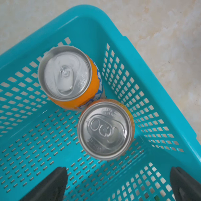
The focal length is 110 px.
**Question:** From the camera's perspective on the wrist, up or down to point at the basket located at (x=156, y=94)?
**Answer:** up

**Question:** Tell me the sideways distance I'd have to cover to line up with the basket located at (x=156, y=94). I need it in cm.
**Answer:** 4.5 right

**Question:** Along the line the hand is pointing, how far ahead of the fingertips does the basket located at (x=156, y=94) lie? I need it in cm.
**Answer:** 5.4

